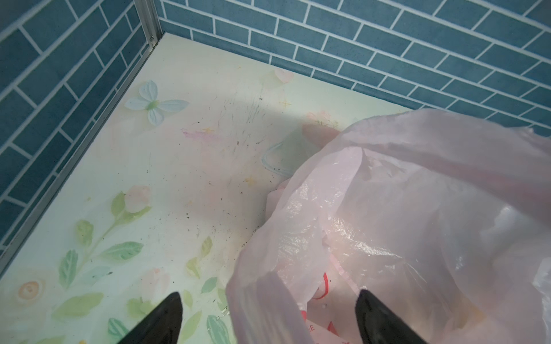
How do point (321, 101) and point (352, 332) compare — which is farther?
point (321, 101)

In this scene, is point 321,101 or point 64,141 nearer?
point 64,141

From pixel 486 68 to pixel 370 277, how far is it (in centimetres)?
57.4

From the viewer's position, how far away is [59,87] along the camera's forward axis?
32.9 centimetres

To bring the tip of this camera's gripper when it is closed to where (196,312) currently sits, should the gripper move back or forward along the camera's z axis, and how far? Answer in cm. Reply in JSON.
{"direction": "forward", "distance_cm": 18.2}

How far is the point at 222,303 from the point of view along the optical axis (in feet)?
0.94

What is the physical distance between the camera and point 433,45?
0.45m

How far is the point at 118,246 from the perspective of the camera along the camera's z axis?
0.29 metres

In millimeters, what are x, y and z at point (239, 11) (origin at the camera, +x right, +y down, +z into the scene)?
(-69, -388, 456)

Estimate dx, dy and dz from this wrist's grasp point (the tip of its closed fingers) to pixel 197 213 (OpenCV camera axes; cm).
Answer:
(-12.0, -0.6, 23.6)

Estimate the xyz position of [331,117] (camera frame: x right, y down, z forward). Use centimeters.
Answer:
(15.8, -15.9, 48.1)

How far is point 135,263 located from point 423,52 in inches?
28.29

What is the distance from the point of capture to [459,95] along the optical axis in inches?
21.06

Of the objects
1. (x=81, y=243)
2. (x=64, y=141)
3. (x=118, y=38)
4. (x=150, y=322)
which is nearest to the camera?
(x=150, y=322)

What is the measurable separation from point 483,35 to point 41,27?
813mm

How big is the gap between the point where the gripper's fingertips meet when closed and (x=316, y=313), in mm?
257

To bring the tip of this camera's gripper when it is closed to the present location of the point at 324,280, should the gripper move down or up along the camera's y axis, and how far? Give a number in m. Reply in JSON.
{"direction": "down", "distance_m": 0.096}

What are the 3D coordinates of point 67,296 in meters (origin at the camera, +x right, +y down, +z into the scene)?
(-0.269, 0.137, 0.256)

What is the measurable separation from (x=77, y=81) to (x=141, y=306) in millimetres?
392

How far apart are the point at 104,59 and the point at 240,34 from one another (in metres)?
0.31

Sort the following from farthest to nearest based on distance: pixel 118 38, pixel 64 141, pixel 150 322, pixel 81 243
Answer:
pixel 118 38
pixel 64 141
pixel 81 243
pixel 150 322

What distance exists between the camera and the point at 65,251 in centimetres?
27.4

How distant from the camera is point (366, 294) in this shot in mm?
86

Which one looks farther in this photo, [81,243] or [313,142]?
[313,142]

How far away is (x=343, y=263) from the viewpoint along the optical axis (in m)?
0.31

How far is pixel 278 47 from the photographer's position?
19.98 inches

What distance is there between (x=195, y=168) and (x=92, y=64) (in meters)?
0.29
